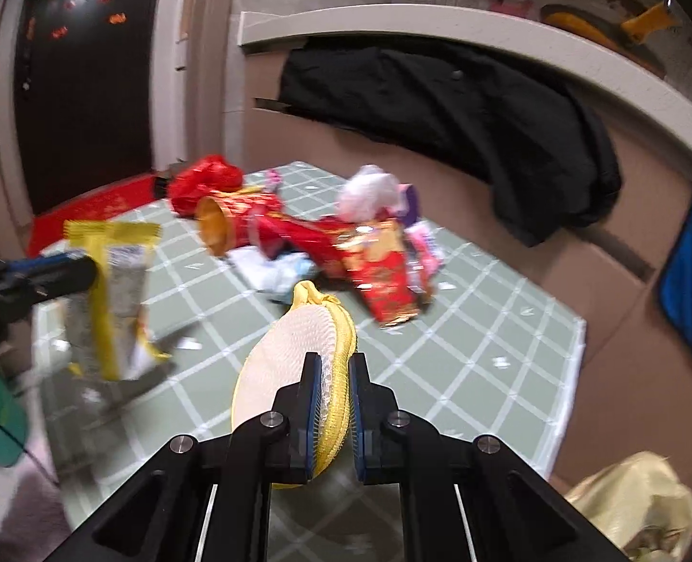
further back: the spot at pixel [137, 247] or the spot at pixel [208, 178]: The spot at pixel [208, 178]
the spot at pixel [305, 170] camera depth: 0.545 m
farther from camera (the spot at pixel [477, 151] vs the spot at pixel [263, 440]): The spot at pixel [477, 151]
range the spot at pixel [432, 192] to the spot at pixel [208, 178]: 0.318 m
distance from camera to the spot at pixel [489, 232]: 0.380 m
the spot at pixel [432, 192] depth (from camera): 0.423 m
